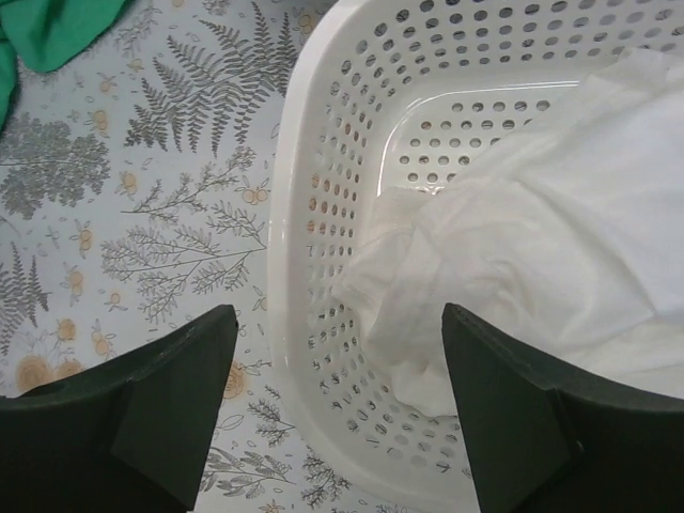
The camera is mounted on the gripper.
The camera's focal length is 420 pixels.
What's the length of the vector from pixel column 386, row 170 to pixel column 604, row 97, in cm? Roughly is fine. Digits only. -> 13
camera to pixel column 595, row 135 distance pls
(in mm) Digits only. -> 231
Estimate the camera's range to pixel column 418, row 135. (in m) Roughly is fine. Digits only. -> 0.26
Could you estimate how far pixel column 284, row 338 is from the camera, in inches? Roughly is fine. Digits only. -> 8
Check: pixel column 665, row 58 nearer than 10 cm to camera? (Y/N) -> N.
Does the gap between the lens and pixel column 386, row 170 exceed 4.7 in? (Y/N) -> Y.
